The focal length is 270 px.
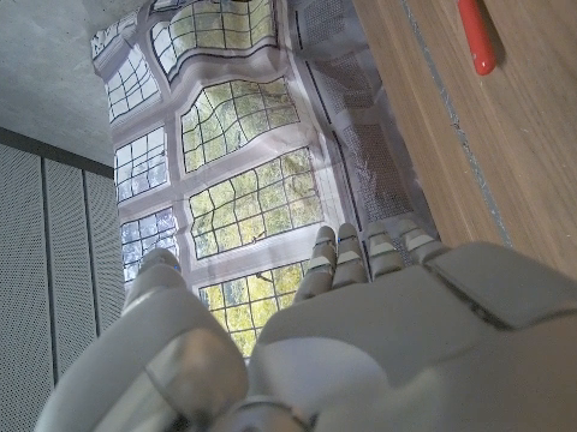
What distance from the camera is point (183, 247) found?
70.8cm

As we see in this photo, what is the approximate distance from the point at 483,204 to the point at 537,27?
0.626 feet

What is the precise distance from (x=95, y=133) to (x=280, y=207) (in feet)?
4.558

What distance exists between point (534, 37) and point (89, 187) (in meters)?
1.890

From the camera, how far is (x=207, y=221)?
0.685 meters

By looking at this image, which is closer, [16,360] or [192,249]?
[192,249]

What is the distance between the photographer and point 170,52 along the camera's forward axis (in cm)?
76.3

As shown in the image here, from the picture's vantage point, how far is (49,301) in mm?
1231

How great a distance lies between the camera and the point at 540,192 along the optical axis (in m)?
0.213

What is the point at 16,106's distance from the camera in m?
1.223

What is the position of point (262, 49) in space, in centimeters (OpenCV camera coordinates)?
(-6.7, -40.7, 72.9)

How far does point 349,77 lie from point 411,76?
247 millimetres

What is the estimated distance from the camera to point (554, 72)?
0.169 metres

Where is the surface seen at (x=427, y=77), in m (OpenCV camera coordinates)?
(0.195, -0.179, 0.371)

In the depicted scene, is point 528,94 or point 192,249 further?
point 192,249

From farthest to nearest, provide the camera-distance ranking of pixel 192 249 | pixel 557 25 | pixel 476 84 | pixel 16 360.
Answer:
pixel 16 360 > pixel 192 249 > pixel 476 84 > pixel 557 25

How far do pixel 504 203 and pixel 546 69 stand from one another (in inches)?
5.34

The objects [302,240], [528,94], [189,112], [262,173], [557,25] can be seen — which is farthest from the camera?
[189,112]

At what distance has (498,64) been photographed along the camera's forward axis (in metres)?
0.220

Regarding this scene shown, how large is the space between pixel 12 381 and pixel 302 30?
5.027 ft

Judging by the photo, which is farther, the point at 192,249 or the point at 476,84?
the point at 192,249

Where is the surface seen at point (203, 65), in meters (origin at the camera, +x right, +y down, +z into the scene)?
(-0.216, -0.355, 0.708)

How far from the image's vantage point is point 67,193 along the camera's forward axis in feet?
4.772
